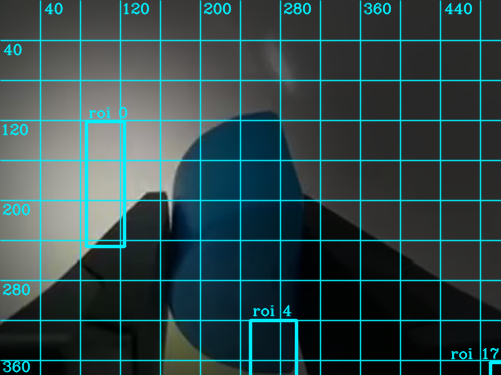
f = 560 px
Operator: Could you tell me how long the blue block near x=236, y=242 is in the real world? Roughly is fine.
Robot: 2 inches, roughly.
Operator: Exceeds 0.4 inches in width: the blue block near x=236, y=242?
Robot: Yes
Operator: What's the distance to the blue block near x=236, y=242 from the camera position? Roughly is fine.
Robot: 4 inches.
